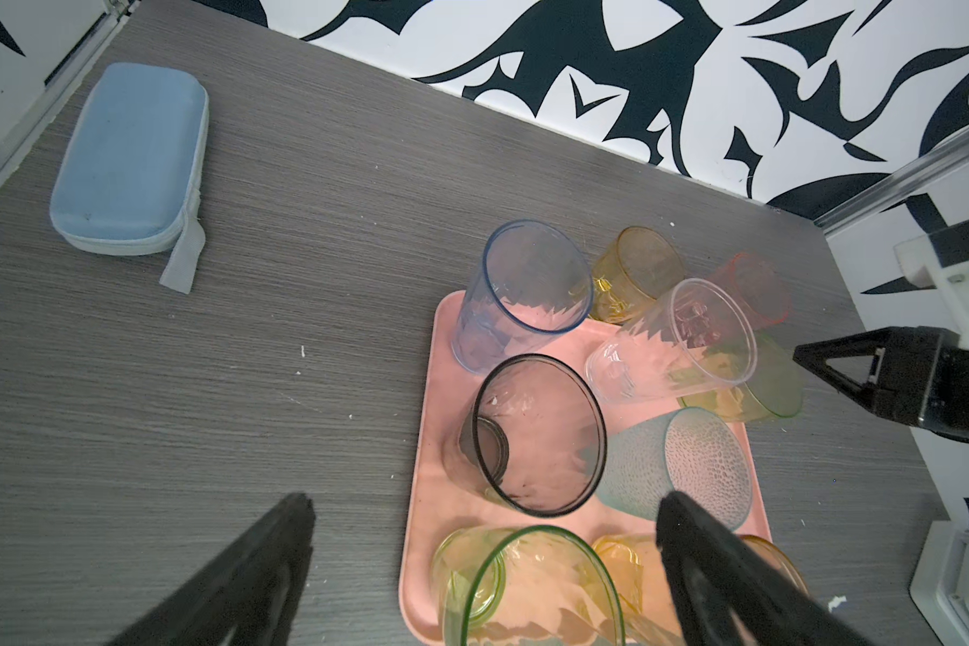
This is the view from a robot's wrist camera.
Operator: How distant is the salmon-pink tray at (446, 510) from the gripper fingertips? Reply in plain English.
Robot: The gap between the jaw tips and the salmon-pink tray at (446, 510) is about 23.3 centimeters.
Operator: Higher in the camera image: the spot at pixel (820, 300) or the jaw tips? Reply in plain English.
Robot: The spot at pixel (820, 300) is higher in the camera image.
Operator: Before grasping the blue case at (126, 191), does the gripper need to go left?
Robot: Yes
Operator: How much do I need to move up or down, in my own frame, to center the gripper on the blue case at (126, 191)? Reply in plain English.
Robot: Viewed through the wrist-mounted camera, the blue case at (126, 191) is displaced vertically from the gripper's boresight by 3.8 centimeters up.
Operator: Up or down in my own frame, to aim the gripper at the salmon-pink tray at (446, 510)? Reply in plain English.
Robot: For pointing at the salmon-pink tray at (446, 510), the required vertical shift in the tool frame is down.
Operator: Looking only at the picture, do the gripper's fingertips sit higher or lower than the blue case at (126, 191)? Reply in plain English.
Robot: In the picture, the gripper's fingertips appear lower than the blue case at (126, 191).
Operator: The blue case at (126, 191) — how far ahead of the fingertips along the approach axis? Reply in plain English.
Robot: The blue case at (126, 191) lies ahead of the gripper tips, along the gripper axis, by 22.9 centimeters.
